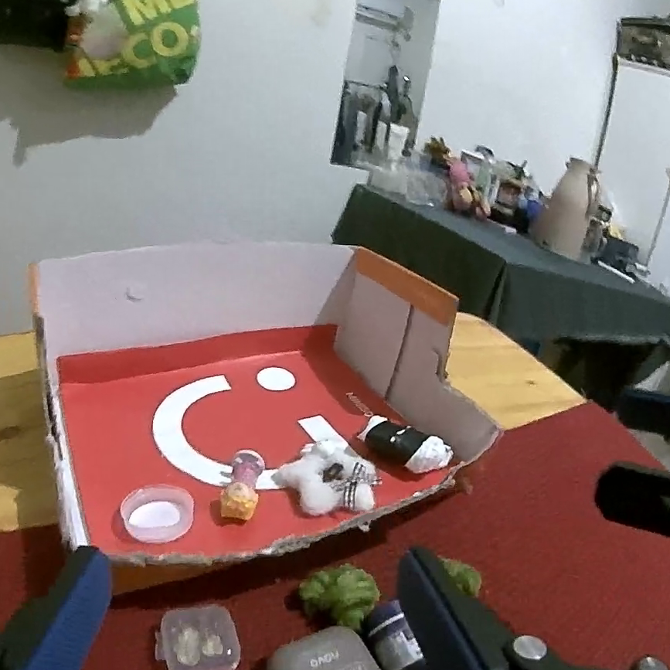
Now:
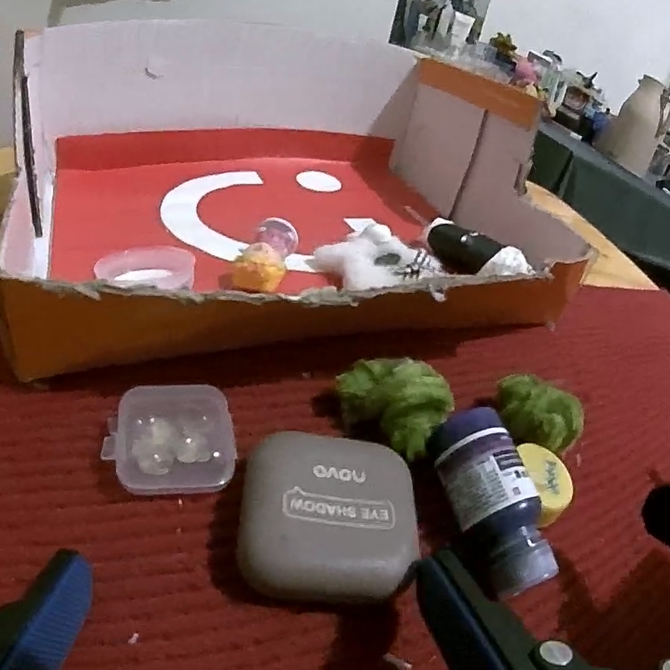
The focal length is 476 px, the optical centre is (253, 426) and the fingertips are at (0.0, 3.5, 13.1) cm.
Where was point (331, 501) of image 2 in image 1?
out of view
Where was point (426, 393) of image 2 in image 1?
[359, 596]
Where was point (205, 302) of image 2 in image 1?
[213, 564]
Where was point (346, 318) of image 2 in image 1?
[302, 553]
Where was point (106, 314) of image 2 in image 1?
[148, 572]
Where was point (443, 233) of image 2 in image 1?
[376, 435]
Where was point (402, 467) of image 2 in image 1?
[356, 637]
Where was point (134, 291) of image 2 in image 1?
[167, 561]
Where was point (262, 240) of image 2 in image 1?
[238, 475]
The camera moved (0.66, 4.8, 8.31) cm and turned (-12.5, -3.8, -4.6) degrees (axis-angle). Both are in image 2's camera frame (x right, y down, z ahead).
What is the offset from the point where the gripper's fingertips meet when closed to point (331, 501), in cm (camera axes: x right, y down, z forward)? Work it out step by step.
Same point in image 1: out of view, so can't triangulate
Depth by eye: about 12.1 cm
Right of the camera = (x - centre x) * depth / focal length = (331 - 253) * 12.1 / 476 = 2.0 cm
Down from the camera = (y - centre y) * depth / focal length = (501 - 426) * 12.1 / 476 = 1.9 cm
From the fingertips = (right, down, depth) - fingertips = (2.0, 1.9, 12.1) - (0.0, 3.5, 13.1) = (2.0, -1.6, -1.0) cm
Would the fingertips close on that exact spot? maybe
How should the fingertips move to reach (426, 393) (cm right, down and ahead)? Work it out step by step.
Same point in image 1: (359, 596)
Lens distortion: too large to triangulate
Depth by eye: about 13.8 cm
Right of the camera: about 5.3 cm
Down from the camera: about -1.0 cm
From the fingertips = (right, down, depth) - fingertips = (5.3, -1.0, 13.8) - (0.0, 3.5, 13.1) = (5.3, -4.5, 0.7) cm
Would the fingertips close on that exact spot? no
